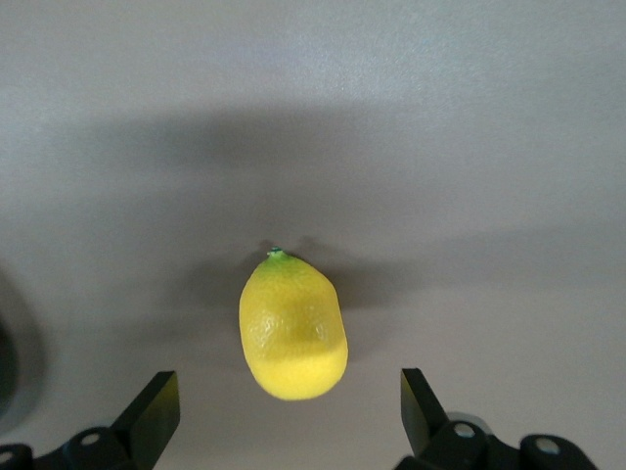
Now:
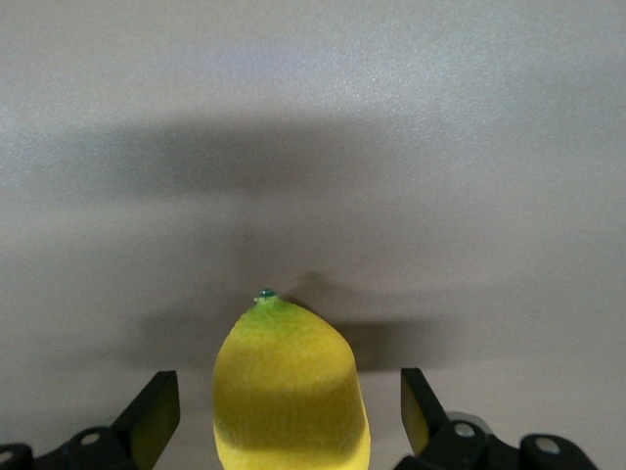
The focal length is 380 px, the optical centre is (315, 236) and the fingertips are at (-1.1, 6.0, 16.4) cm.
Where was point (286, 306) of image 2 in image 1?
[289, 258]
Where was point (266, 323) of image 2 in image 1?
[276, 268]
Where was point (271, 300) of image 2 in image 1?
[279, 253]
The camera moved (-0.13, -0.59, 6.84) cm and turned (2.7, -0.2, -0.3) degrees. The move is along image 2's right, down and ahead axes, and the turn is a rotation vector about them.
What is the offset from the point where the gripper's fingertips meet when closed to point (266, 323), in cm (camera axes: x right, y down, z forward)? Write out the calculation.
Same point in image 1: (276, 268)
Lens distortion: small
With the camera's turn undone = (276, 268) rotated by (-2.7, 0.2, 0.3) degrees = (277, 286)
Disparity in y = 286 - 323 = -37 px
Pixels from centre = 286 - 236 = 50 px
Depth = (focal length · move down - pixels from centre · move ahead) / disparity = (380 · (-0.59) - 50 · 6.84) / (-37) = (-224.2 - 342) / (-37) = -566.2 / (-37) = 15.3 cm
Right of the camera = (x - centre x) · depth / focal length = (266 - 315) · 15.3 / 380 = -2.0 cm
Down from the camera = (y - centre y) · depth / focal length = (323 - 236) · 15.3 / 380 = 3.5 cm
Offset = (right, down, depth) - fingertips = (-2.0, 3.5, 15.3) - (-1.1, 6.0, 16.4) = (-0.9, -2.5, -1.1) cm
Is that point where the fingertips would close? no
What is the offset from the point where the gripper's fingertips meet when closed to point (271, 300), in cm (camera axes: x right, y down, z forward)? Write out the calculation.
Same point in image 1: (279, 253)
Lens distortion: small
With the camera's turn undone = (279, 253) rotated by (-2.7, 0.2, 0.3) degrees = (280, 271)
Disparity in y = 271 - 300 = -29 px
Pixels from centre = 271 - 236 = 35 px
Depth = (focal length · move down - pixels from centre · move ahead) / disparity = (380 · (-0.59) - 35 · 6.84) / (-29) = (-224.2 - 239.4) / (-29) = -463.6 / (-29) = 16.0 cm
Right of the camera = (x - centre x) · depth / focal length = (271 - 315) · 16.0 / 380 = -1.9 cm
Down from the camera = (y - centre y) · depth / focal length = (300 - 236) · 16.0 / 380 = 2.7 cm
Offset = (right, down, depth) - fingertips = (-1.9, 2.7, 16.0) - (-1.1, 6.0, 16.4) = (-0.8, -3.3, -0.4) cm
Is that point where the fingertips would close? no
